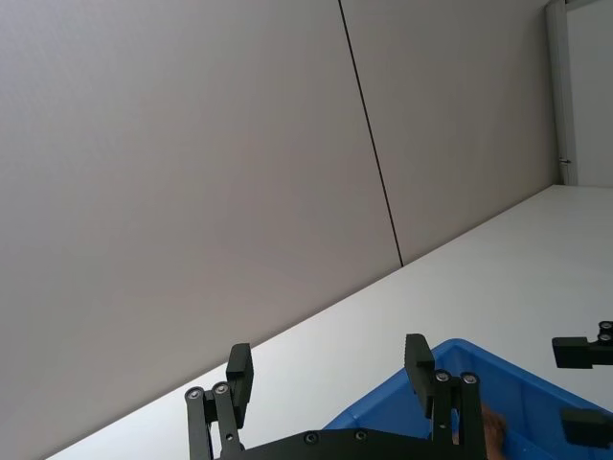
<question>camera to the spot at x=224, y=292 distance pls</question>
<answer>approx. 516 mm</answer>
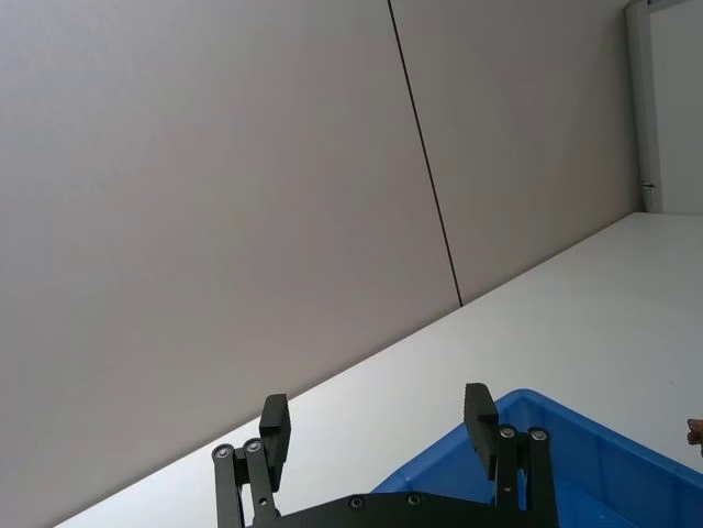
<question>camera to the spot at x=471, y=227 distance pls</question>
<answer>approx. 638 mm</answer>
